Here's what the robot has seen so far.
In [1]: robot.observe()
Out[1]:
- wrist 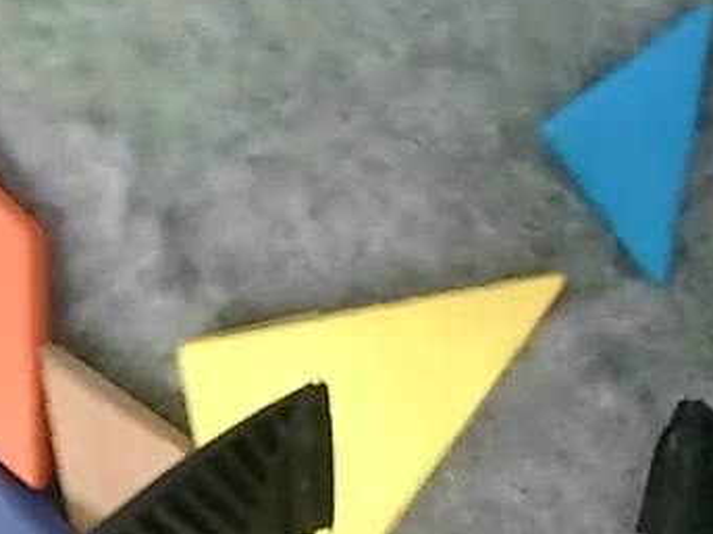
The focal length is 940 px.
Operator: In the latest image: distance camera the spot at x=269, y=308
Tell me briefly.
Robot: The camera is 17.3 centimeters from the spot at x=269, y=308.
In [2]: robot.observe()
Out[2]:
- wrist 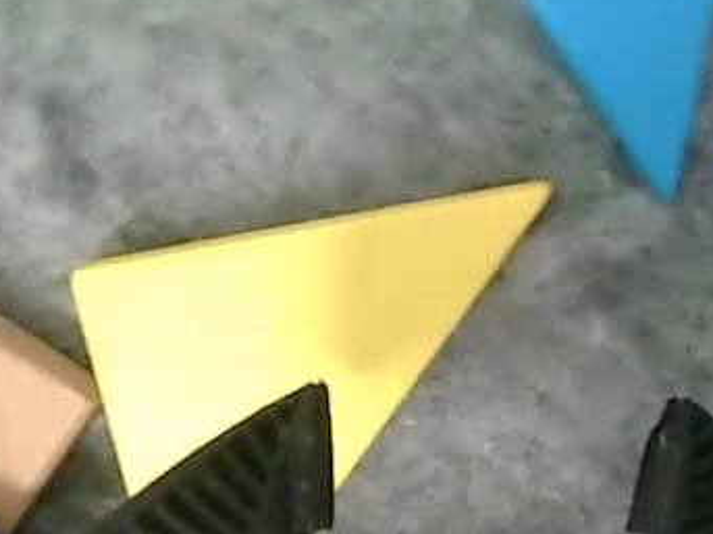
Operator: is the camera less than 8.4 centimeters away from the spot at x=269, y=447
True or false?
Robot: False.
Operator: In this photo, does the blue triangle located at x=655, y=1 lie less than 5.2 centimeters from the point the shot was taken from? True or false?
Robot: False.
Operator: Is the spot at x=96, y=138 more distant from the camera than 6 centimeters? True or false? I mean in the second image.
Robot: True.
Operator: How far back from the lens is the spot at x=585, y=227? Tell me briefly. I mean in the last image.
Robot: Its depth is about 13.6 centimeters.
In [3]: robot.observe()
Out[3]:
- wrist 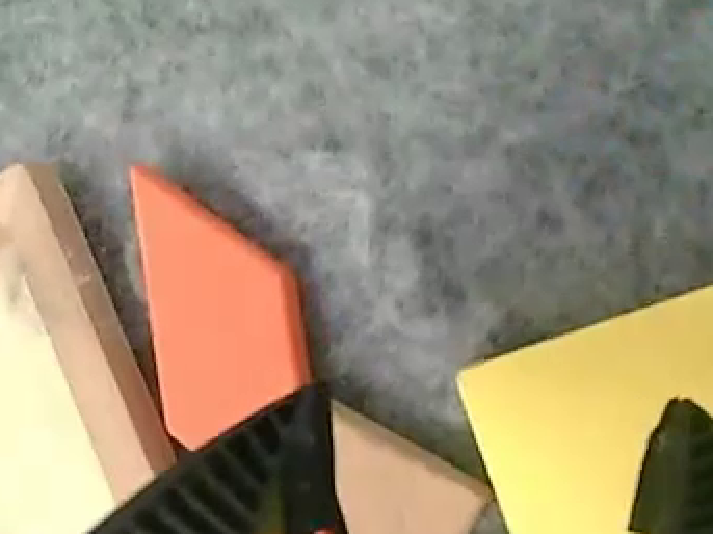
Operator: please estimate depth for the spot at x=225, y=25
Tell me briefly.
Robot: The spot at x=225, y=25 sits about 17.2 centimeters away.
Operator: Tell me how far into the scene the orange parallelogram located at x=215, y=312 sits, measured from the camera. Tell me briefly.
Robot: The depth is 16.6 centimeters.
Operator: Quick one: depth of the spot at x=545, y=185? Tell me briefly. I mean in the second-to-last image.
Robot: 13.3 centimeters, roughly.
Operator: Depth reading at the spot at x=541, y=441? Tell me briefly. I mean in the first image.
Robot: 16.8 centimeters, roughly.
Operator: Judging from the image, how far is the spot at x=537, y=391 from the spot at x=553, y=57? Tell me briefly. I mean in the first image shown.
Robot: approx 5.9 centimeters
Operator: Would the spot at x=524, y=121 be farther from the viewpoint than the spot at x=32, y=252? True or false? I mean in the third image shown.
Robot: False.
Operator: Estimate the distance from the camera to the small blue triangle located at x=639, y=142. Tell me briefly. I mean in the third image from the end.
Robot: About 15.5 centimeters.
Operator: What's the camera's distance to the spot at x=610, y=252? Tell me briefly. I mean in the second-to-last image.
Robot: Maybe 13.6 centimeters.
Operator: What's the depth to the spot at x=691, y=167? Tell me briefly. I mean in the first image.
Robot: That's 16.0 centimeters.
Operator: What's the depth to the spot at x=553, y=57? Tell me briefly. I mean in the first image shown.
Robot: About 16.2 centimeters.
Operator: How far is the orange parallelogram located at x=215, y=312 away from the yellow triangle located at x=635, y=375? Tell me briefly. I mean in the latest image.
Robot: Approximately 7.1 centimeters.
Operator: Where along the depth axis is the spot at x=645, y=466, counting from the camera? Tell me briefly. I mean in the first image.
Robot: 16.6 centimeters, roughly.
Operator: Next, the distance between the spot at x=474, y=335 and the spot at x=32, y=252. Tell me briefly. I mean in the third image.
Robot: About 8.4 centimeters apart.
